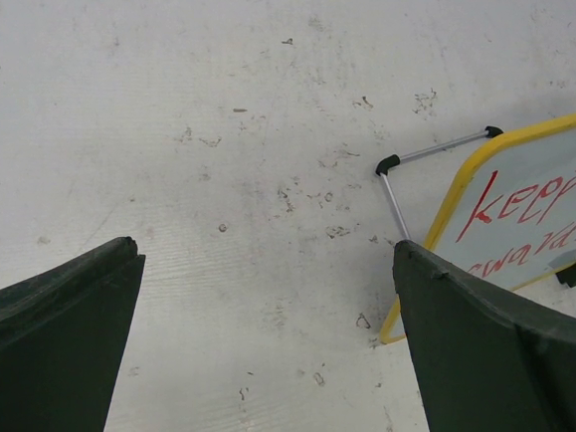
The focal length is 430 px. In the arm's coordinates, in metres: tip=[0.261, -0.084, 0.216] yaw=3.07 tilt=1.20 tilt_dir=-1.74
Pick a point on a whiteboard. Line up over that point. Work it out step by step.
Whiteboard: pixel (570, 182)
Where the gripper would land: (212, 294)
Error right in the picture ~ 0.194 m
Error up in the picture ~ 0.058 m
Picture right, in the arm's axes = (cos(yaw), sin(yaw)) = (cos(3.07), sin(3.07)) = (-0.997, 0.072)
Picture up, in the arm's axes = (-sin(yaw), cos(yaw)) = (-0.072, -0.997)
Move = error right * picture right + error up * picture up = 0.194 * (-0.997, 0.072) + 0.058 * (-0.072, -0.997) = (-0.198, -0.044) m
Goal = tip + move = (0.261, -0.084) + (-0.198, -0.044) = (0.063, -0.128) m
Length of the move = sqrt((-0.198)**2 + (-0.044)**2) = 0.203 m
Lined up before the move (within 0.02 m)? 0.203 >= 0.02, so no
